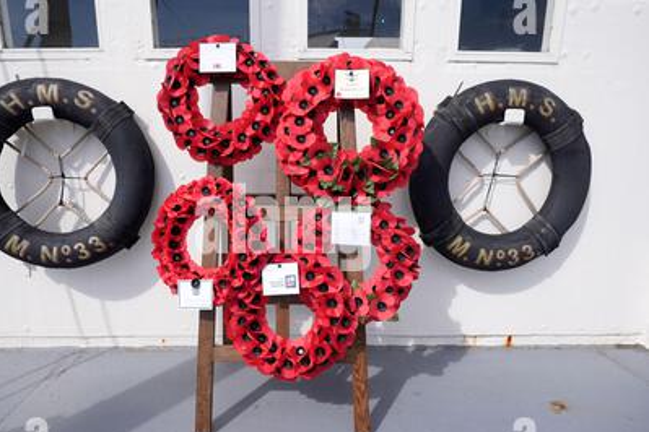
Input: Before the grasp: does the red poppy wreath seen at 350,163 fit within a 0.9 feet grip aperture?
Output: no
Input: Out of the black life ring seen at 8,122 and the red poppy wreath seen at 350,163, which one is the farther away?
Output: the black life ring
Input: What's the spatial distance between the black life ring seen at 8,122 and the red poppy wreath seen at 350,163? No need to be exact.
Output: 5 feet
